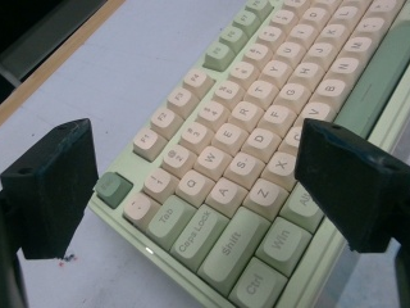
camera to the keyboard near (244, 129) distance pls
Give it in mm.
Estimated at 173 mm.

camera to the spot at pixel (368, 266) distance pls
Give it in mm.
Estimated at 140 mm.

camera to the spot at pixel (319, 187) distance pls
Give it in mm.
Estimated at 93 mm.

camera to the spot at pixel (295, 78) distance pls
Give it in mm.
Estimated at 180 mm.

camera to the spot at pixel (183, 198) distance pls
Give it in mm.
Estimated at 158 mm.

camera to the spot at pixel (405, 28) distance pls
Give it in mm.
Estimated at 176 mm.

